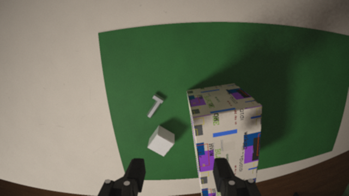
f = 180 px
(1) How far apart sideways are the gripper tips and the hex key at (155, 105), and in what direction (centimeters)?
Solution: left: 3.5 centimeters
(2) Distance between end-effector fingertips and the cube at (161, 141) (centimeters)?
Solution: 11.7 centimeters
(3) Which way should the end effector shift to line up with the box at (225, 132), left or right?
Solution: right
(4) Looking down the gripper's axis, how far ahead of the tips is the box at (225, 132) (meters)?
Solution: 0.039 meters
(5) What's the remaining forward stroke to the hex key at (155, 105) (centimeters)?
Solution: 12.9 centimeters
